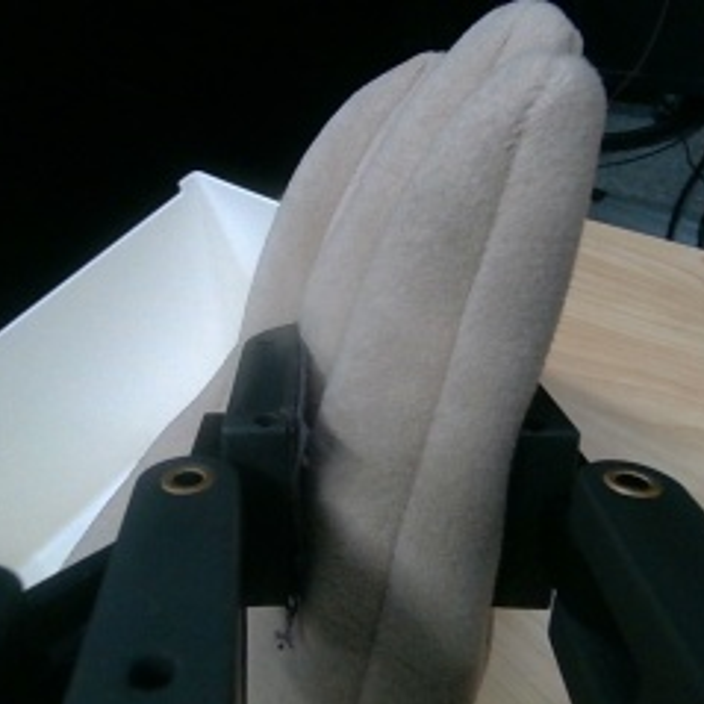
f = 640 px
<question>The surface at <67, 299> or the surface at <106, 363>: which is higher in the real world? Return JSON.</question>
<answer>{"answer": "surface at <67, 299>"}</answer>
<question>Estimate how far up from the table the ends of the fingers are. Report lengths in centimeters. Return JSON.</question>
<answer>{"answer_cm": 23}</answer>
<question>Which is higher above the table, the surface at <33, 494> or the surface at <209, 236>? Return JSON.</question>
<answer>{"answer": "surface at <209, 236>"}</answer>
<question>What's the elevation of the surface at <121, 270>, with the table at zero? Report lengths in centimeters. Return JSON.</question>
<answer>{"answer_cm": 12}</answer>
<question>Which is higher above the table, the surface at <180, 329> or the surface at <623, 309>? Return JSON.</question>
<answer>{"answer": "surface at <180, 329>"}</answer>
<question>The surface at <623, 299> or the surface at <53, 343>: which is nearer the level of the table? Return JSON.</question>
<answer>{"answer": "surface at <623, 299>"}</answer>
